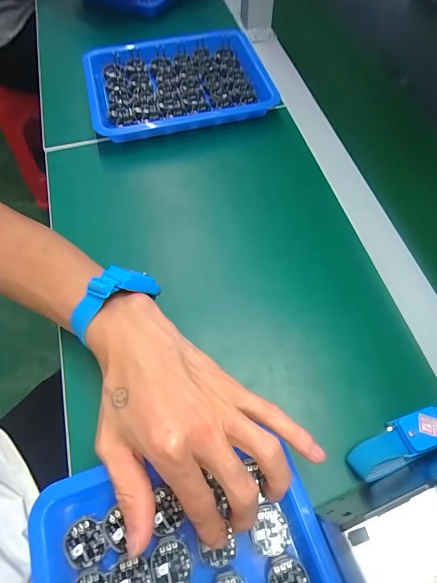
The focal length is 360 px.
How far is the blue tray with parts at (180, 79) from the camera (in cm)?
44.2
